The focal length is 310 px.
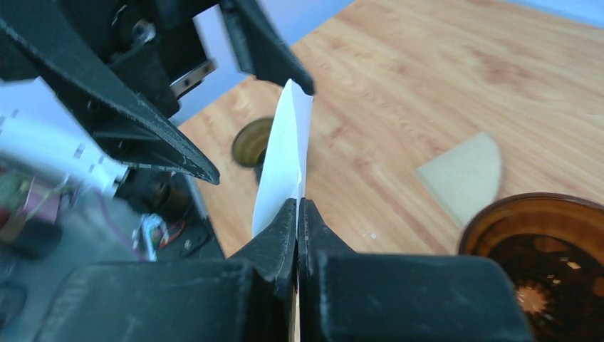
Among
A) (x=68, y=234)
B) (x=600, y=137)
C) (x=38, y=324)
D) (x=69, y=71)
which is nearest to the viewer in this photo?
(x=69, y=71)

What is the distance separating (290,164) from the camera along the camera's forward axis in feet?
0.428

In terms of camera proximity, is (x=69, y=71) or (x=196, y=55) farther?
(x=196, y=55)

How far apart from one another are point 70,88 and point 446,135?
0.479 m

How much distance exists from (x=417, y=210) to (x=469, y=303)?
1.425 feet

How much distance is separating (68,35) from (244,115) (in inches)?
21.81

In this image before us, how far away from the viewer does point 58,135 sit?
43.1 cm

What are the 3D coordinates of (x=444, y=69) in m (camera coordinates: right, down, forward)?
(0.265, -0.182, 0.554)

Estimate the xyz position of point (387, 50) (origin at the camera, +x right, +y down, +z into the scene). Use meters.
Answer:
(0.185, -0.248, 0.634)

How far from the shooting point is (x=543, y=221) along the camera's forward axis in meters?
0.208

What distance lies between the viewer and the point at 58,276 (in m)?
0.624

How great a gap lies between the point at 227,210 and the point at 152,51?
1.315 ft

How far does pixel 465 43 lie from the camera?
0.569 meters

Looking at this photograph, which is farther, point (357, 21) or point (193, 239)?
point (357, 21)

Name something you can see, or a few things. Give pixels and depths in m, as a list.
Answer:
- filter (285,153): 0.132 m

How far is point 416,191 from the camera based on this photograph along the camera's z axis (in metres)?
0.450

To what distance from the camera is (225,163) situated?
0.629m

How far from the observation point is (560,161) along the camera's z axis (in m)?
0.400
